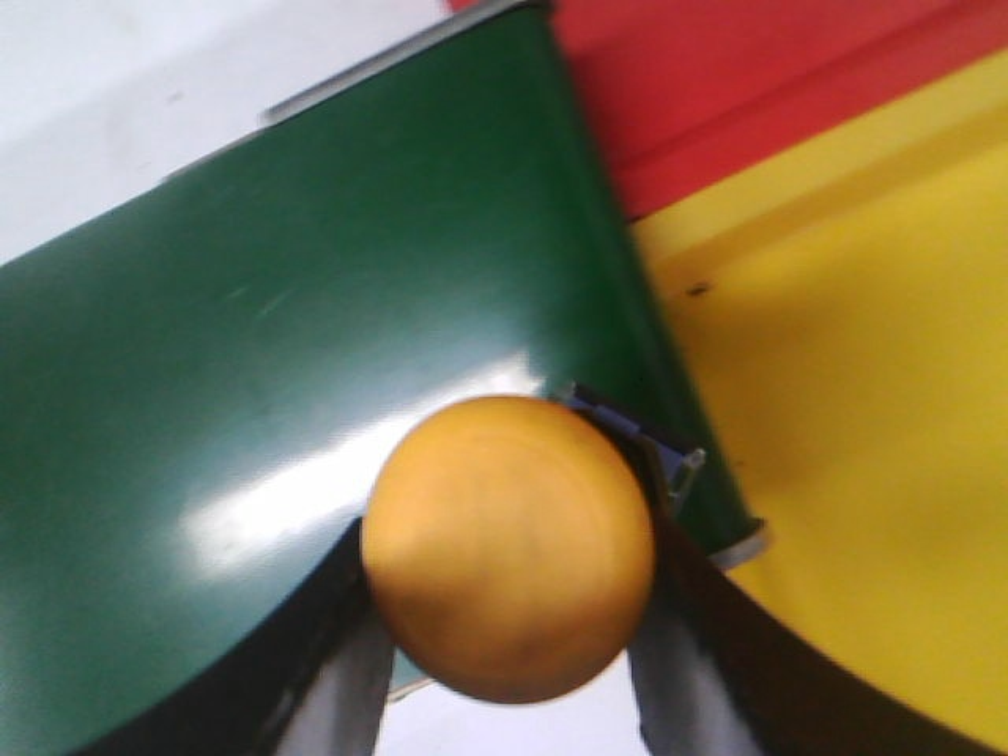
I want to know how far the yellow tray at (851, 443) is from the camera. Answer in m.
In this image, the depth of the yellow tray at (851, 443) is roughly 0.253m.
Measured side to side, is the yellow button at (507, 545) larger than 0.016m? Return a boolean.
True
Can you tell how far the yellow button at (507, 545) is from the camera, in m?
The camera is separated from the yellow button at (507, 545) by 0.096m.
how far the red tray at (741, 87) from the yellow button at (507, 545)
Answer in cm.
Measured point to point, the red tray at (741, 87) and the yellow button at (507, 545) are 21.2cm apart.
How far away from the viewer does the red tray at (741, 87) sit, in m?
Along the camera's viewing axis, the red tray at (741, 87) is 0.257m out.
